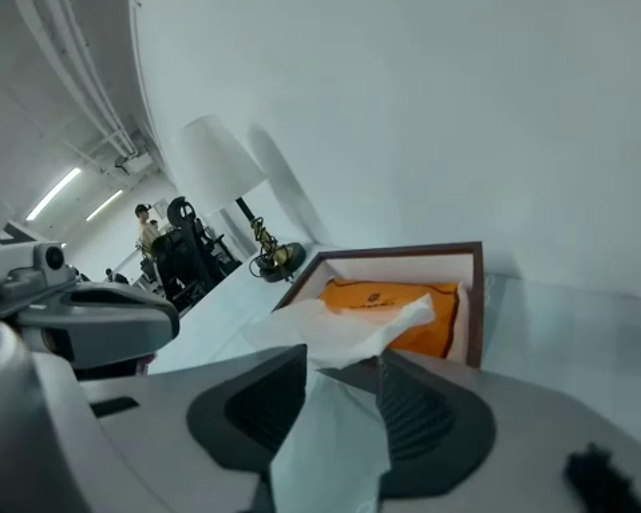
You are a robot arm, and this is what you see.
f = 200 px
From the camera's viewpoint, the farther of point (316, 261) and point (276, 127) is point (276, 127).
Of point (479, 221) and point (355, 221), the lower depth value goes to point (479, 221).
Point (502, 117) and point (276, 127) are 36.2cm apart.
Ranking point (367, 259) and point (456, 356) by depth, the farther comes out as point (367, 259).
The distance between the lens and point (502, 117) is 11.0cm.
